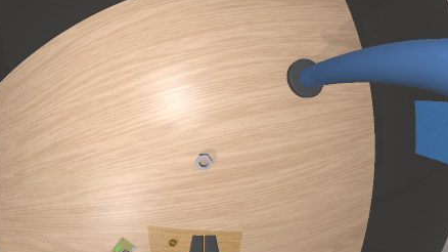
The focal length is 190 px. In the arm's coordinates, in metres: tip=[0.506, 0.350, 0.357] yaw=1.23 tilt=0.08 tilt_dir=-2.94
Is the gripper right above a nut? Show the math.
Nut: at (204, 166)
Spot straight below the gripper: (209, 161)
Error right in the image ≈ -0.012 m
Error up in the image ≈ -0.014 m
Image right, in the arm's axes = (cos(yaw), sin(yaw)) = (cos(1.23), sin(1.23)) = (0.334, 0.942)
Image up, in the arm's axes = (-sin(yaw), cos(yaw)) = (-0.942, 0.334)
Move = error right × image right + error up × image up = -0.012 × (0.334, 0.942) + (-0.014) × (-0.942, 0.334) = (0.009, -0.016) m
New position = tip + move = (0.506, 0.350) + (0.009, -0.016) = (0.515, 0.334) m
Length of the move = √(0.009² + (-0.016)²) = 0.018 m
Lined up (within 0.02 m)? 0.018 < 0.02, so yes
